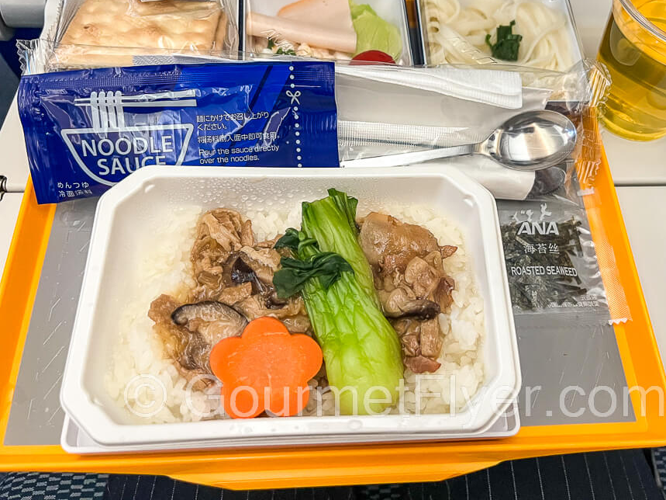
How much further from the lens than pixel (367, 362) is the wrapped cutlery roll at (458, 116) (cm)?
6.8
The metal spoon is it farther from camera than pixel (247, 338)?
yes
Determine whether the blue noodle sauce packet at (174, 121) is located at a distance greater than 60 cm from the camera.
no
From the camera, how far is pixel (281, 380) (cm)?
29.5
Please verify whether the lens is less than 60 cm from pixel (252, 179).
yes
